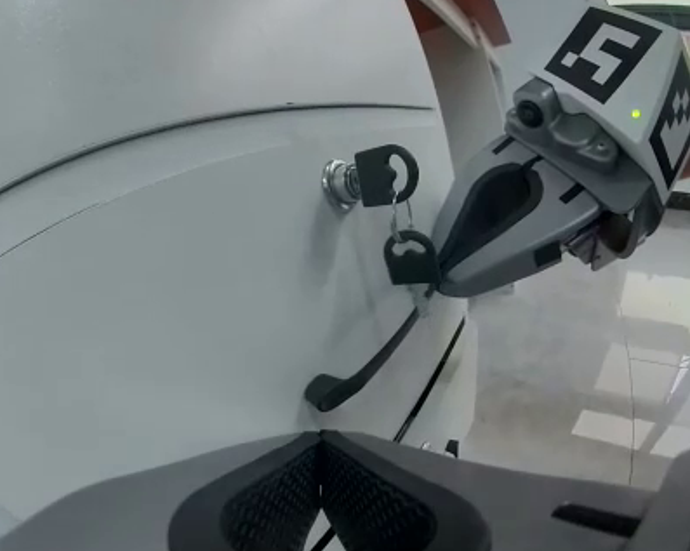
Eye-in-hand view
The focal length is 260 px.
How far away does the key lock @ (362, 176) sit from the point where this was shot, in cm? The z-distance from the camera to the key lock @ (362, 176) is 12 centimetres.
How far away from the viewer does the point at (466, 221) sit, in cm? The point at (466, 221) has a depth from the camera of 15 centimetres.
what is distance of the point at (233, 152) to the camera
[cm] The point at (233, 152) has a depth from the camera of 8 centimetres.
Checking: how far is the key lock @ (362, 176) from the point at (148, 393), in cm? distance from the key lock @ (362, 176) to the point at (148, 393) is roughly 12 centimetres
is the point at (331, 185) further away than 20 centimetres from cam No
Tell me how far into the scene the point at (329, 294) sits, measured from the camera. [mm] The point at (329, 294) has a depth from the camera of 123 millimetres.
